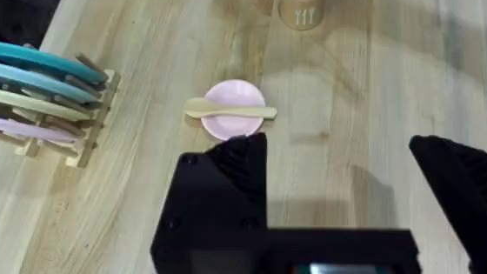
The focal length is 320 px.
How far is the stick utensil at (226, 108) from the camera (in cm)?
37.9
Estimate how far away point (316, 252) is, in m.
0.087
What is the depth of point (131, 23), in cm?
44.9
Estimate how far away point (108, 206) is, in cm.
36.1
